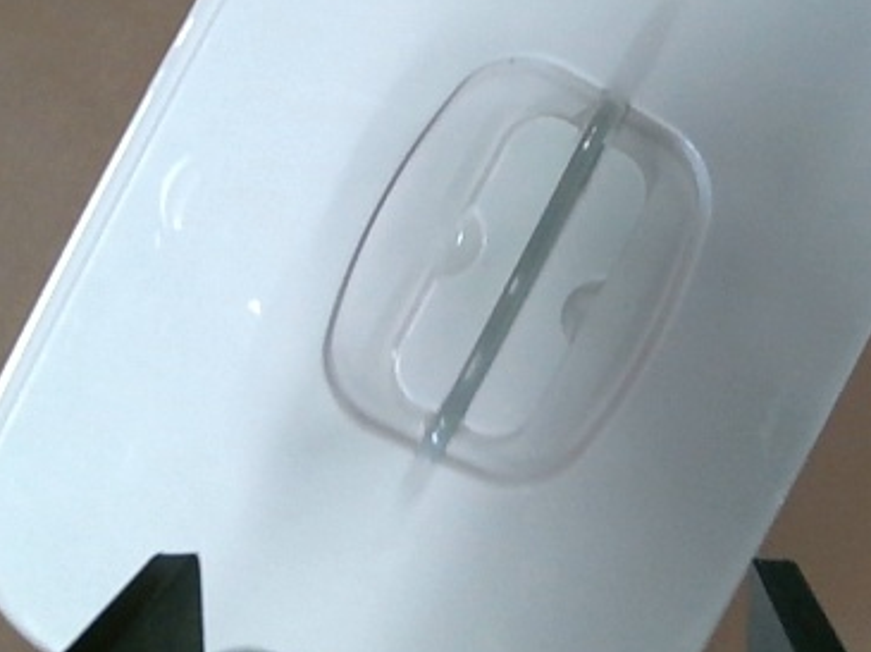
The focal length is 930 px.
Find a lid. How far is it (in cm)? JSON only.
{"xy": [244, 292], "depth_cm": 27.4}
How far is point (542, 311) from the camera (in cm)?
29.3
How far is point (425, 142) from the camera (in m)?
0.28
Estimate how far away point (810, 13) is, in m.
0.30
